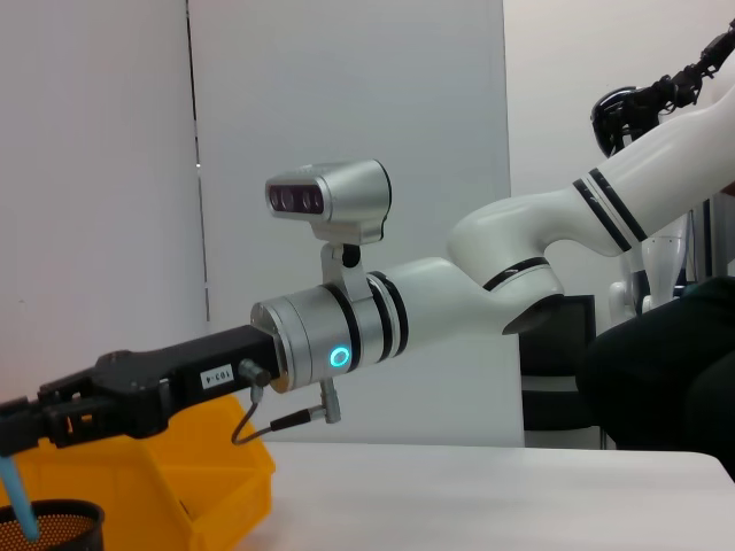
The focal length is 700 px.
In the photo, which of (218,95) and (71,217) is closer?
(71,217)

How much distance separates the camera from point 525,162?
8.658ft

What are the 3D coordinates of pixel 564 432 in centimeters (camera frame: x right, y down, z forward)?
(70.9, 53.4, 244.1)

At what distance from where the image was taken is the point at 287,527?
60.8 centimetres

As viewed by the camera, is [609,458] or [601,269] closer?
[609,458]

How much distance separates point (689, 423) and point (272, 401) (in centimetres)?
56.0

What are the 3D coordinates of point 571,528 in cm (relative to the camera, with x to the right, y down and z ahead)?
(17.2, 20.4, 57.5)

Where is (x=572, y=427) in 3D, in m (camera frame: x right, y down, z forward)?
(0.721, 0.507, 2.388)

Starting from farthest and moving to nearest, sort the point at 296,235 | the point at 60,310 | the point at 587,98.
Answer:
the point at 587,98
the point at 296,235
the point at 60,310

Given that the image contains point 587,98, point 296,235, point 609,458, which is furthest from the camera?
point 587,98

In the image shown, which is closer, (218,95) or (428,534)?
(428,534)

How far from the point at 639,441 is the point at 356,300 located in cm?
85.3

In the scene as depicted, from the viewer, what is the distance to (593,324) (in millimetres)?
2664

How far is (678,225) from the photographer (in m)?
1.76

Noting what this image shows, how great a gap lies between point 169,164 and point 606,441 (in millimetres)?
2015

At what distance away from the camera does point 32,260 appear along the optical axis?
62.4 centimetres

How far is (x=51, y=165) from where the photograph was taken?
65.1 centimetres

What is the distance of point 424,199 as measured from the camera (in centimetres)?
83.1

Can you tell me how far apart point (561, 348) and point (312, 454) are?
2020 mm

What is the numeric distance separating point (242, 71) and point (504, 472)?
0.57 metres

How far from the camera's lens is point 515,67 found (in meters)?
2.59

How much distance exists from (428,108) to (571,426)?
1824 millimetres

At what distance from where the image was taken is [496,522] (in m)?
0.59
